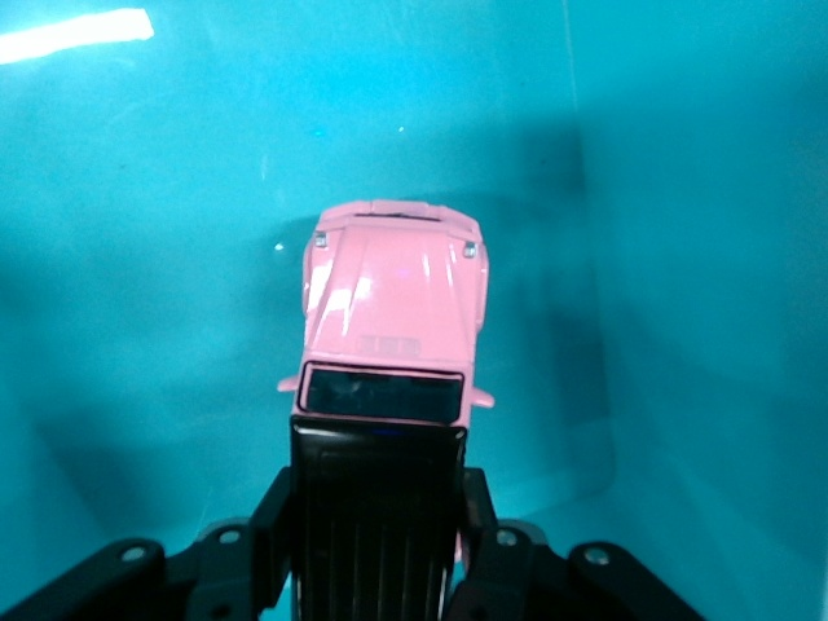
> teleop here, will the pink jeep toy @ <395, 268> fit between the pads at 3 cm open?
no
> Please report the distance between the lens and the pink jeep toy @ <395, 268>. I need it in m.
0.140 m
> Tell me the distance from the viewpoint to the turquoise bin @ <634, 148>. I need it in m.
0.160 m
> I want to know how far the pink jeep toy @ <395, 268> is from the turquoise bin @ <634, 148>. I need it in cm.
8.9 cm
